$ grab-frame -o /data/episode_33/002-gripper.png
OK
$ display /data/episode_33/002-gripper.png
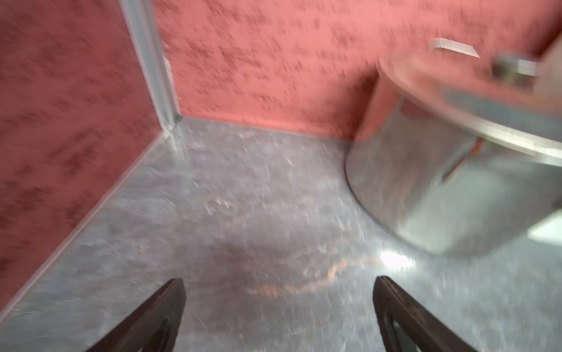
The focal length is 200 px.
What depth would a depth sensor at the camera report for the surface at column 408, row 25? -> about 12.7 in
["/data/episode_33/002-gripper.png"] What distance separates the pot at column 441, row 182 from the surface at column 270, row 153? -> about 10.1 in
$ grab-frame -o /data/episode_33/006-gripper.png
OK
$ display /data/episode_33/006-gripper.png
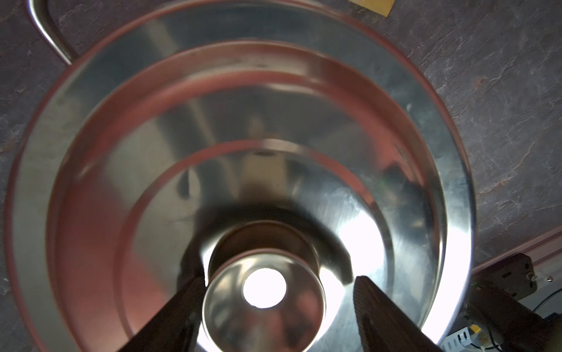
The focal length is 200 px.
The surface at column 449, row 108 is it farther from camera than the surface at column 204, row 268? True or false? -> true
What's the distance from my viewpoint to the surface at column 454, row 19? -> about 10.4 in
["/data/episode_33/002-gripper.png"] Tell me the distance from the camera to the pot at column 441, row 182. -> about 8.1 in
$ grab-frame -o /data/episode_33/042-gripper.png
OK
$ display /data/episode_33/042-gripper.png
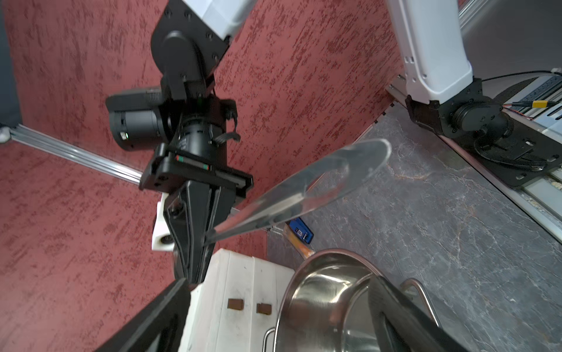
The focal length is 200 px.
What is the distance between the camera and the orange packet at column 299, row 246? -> about 25.9 in
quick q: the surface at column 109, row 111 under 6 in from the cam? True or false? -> false
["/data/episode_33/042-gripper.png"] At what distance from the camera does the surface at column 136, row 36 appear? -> about 20.3 in
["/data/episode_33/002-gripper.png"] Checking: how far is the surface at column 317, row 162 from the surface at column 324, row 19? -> about 8.9 in
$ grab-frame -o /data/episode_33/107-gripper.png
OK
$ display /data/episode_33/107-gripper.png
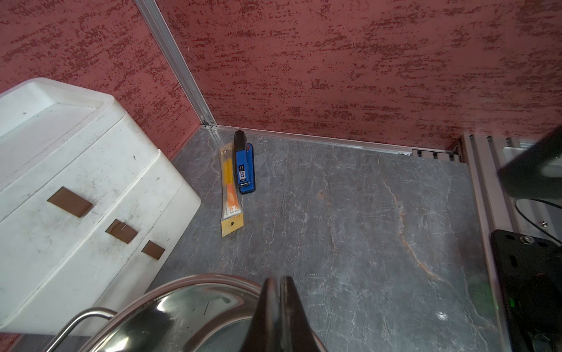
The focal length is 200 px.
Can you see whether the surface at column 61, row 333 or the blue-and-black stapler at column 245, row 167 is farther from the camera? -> the blue-and-black stapler at column 245, row 167
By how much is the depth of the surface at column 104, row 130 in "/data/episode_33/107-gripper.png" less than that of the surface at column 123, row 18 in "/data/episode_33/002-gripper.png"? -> 1.9 in
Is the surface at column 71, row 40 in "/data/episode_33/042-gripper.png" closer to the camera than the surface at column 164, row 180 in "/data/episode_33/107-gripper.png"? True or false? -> false
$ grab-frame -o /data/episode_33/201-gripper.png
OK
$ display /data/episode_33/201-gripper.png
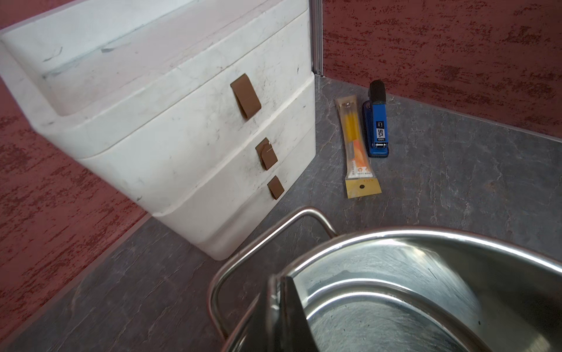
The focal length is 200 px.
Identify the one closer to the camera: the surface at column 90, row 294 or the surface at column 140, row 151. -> the surface at column 140, row 151
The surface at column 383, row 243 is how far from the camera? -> about 5.3 in
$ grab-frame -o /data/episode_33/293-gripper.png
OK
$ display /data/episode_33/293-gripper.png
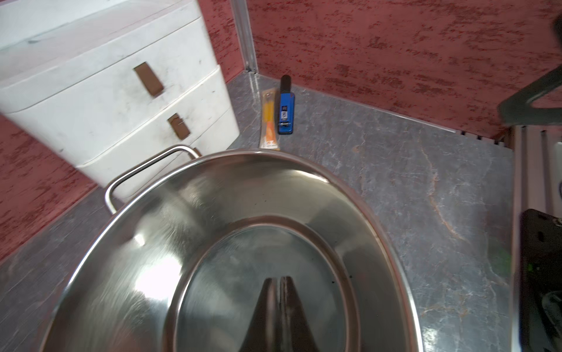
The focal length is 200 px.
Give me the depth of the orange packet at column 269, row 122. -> about 18.9 in
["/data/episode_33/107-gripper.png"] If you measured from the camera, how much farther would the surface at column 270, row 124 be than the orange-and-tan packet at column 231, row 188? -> about 7.1 in
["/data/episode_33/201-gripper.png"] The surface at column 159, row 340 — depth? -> about 10.4 in
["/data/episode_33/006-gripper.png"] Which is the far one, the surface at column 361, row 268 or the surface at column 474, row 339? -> the surface at column 474, row 339
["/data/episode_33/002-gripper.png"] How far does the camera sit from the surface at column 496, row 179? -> about 7.1 in
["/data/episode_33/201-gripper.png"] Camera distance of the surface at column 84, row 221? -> about 13.2 in
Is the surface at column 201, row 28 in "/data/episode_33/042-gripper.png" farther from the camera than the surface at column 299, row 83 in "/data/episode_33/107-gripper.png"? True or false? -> false
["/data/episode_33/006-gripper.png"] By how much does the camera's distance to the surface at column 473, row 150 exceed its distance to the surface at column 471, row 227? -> about 7.0 in
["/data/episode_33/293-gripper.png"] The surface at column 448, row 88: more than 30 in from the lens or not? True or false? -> false
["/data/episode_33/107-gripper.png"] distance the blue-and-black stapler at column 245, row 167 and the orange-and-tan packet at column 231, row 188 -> about 2.2 in
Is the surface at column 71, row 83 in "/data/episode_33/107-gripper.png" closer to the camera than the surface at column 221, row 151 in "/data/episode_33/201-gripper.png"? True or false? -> false
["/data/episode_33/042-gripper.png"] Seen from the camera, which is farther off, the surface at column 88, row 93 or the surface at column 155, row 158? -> the surface at column 88, row 93
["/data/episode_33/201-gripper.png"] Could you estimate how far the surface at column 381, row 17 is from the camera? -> about 17.5 in
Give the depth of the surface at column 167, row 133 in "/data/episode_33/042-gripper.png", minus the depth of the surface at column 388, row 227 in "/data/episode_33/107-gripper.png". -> -4.5 in
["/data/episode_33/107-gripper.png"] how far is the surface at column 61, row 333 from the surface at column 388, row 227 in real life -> about 17.0 in
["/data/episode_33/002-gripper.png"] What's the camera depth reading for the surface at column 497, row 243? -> about 9.3 in
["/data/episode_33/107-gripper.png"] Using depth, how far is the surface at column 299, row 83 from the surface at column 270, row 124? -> about 6.8 in
